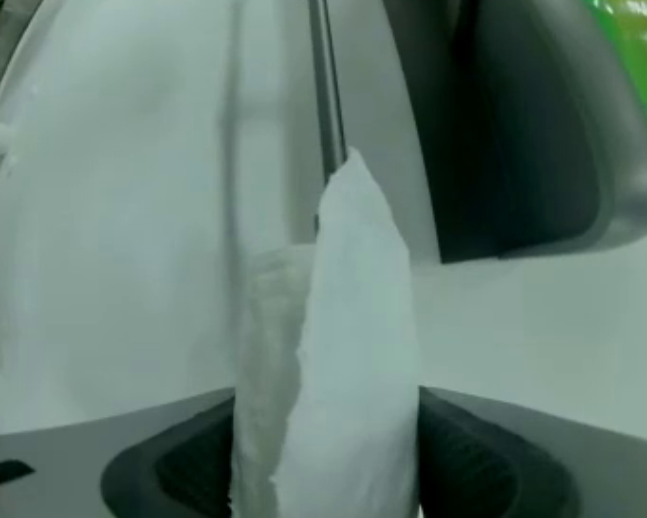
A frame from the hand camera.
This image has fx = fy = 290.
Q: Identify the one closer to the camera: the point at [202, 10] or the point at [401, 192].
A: The point at [401, 192].
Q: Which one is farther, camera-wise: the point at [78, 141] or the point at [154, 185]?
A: The point at [78, 141].
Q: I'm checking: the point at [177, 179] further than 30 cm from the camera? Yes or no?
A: No.
